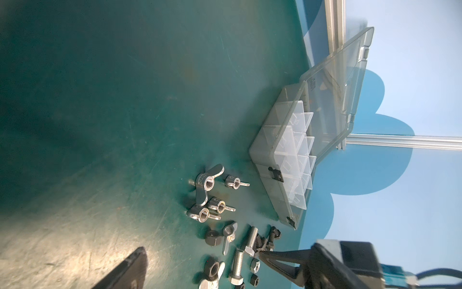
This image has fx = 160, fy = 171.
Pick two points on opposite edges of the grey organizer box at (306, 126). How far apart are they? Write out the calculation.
Actual size ≈ 39.9 cm
Edge pixels: (268, 195), (360, 31)
Size in the image = √((360 − 268)² + (195 − 31)²) = 188 px
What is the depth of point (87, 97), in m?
0.113
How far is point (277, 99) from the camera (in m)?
0.340
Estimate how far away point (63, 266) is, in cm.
11.5
